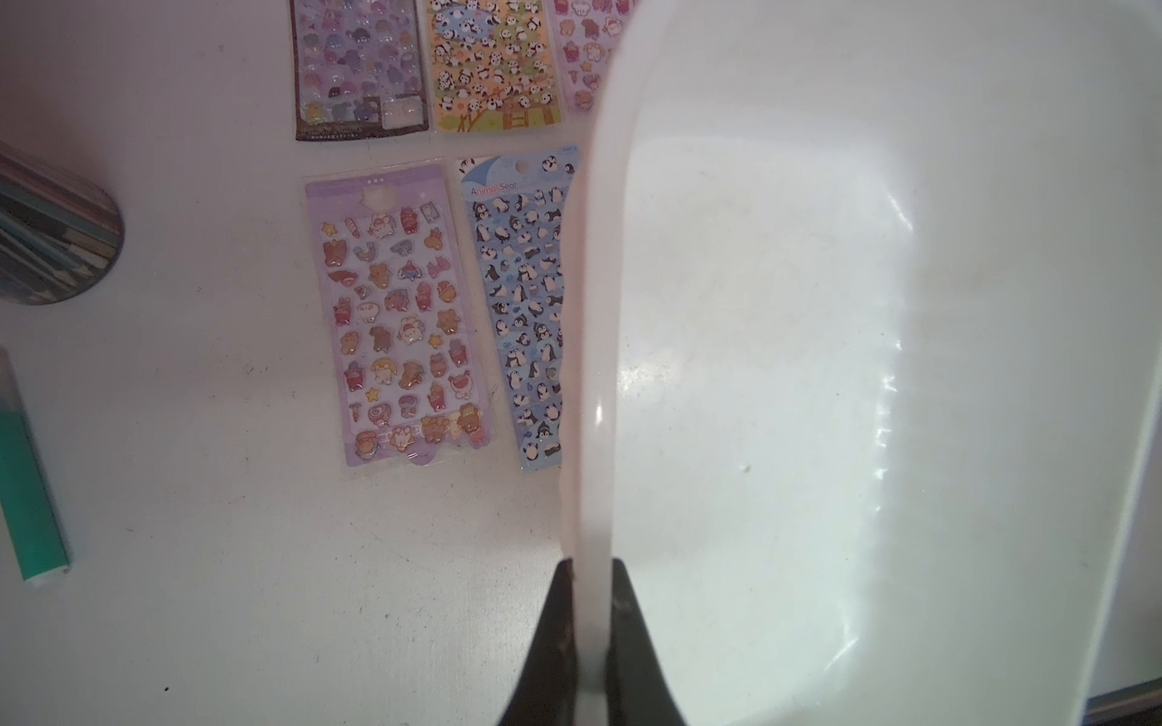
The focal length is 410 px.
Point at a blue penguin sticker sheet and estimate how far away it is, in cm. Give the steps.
Pixel: (514, 187)
Edges: (518, 154), (557, 464)
Span in pixels = sqrt((557 - 518)^2 + (464 - 154)^2) = 312 px
Real span: about 22.3 cm
Depth = focal length * real span / span in pixels = 410 * 22.3 / 312 = 29.3 cm
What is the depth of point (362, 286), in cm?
28.6
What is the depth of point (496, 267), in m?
0.303
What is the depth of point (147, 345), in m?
0.264
